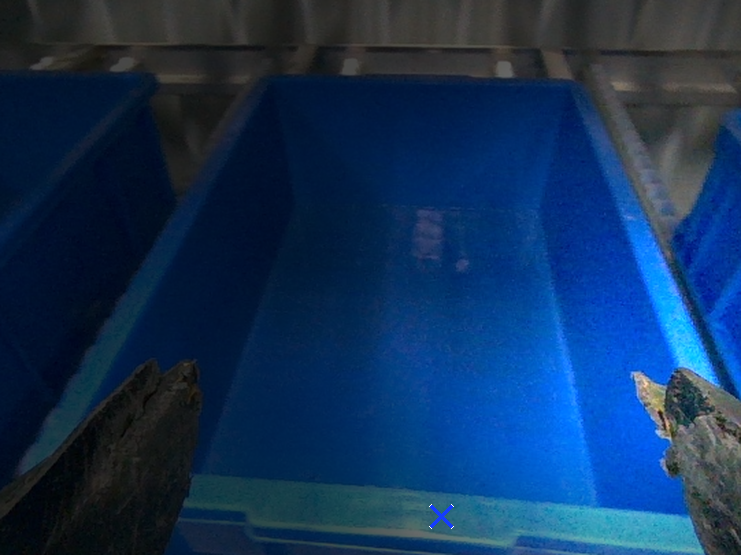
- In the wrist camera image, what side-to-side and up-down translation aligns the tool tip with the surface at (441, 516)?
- 1.5 centimeters to the right and 14.0 centimeters down
